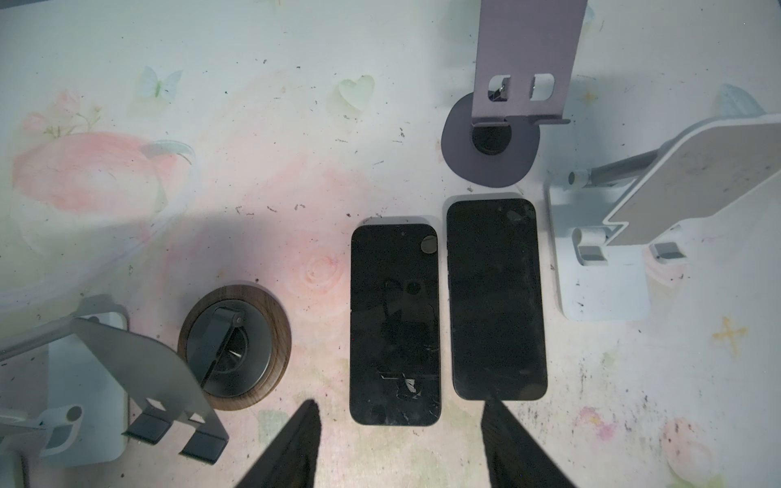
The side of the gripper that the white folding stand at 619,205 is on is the right.
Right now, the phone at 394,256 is 14 centimetres from the gripper tips.
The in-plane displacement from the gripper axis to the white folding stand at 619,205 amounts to 13 centimetres to the right and 4 centimetres up.
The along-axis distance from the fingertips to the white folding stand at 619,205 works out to 9 centimetres.
